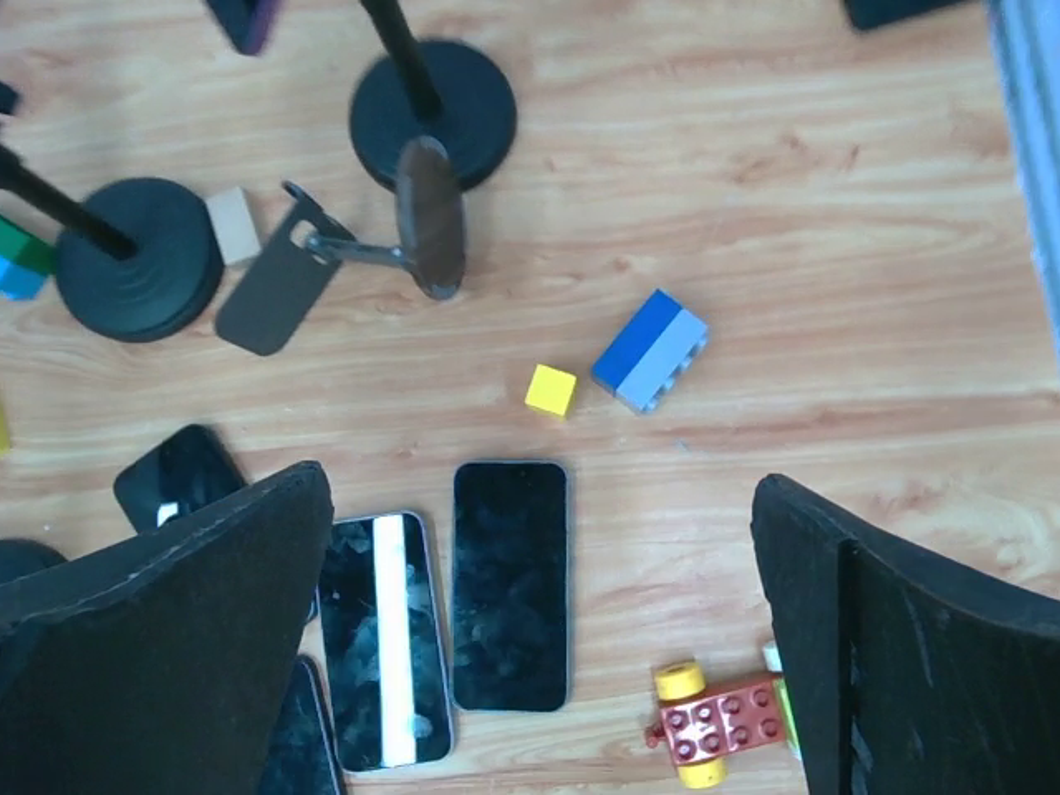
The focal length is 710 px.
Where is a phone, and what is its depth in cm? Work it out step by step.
Position in the image: (512, 492)
Edges: (510, 462), (510, 709)
Size in pixels = 709 - 462 = 247 px
True size ≈ 14.3 cm
Distance from the camera = focal length × true size / size in pixels = 710 × 14.3 / 247 = 41.1 cm
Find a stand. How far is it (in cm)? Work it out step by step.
Position in the image: (434, 91)
Edges: (355, 95), (514, 95)
Size in pixels = 514 - 355 = 159 px
True size ≈ 10.6 cm
Distance from the camera = focal length × true size / size in pixels = 710 × 10.6 / 159 = 47.3 cm
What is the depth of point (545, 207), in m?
0.467
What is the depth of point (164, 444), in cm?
44.5
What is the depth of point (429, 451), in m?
0.446
